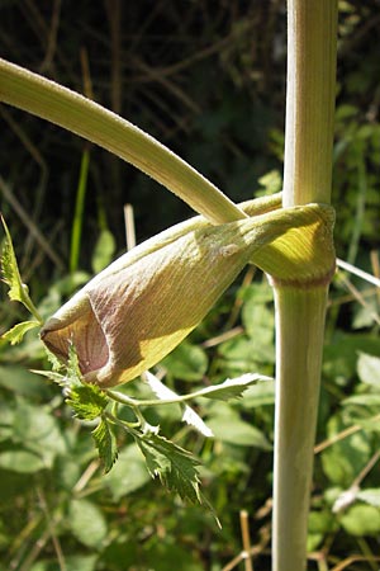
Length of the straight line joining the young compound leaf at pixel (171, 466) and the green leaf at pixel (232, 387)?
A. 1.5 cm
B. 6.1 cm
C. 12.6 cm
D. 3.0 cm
D. 3.0 cm
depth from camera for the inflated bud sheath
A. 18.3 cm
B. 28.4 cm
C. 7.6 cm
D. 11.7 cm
B. 28.4 cm
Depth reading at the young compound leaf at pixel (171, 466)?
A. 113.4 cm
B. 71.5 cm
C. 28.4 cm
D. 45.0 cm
C. 28.4 cm
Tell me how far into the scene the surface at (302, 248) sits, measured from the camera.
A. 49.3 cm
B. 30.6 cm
B. 30.6 cm
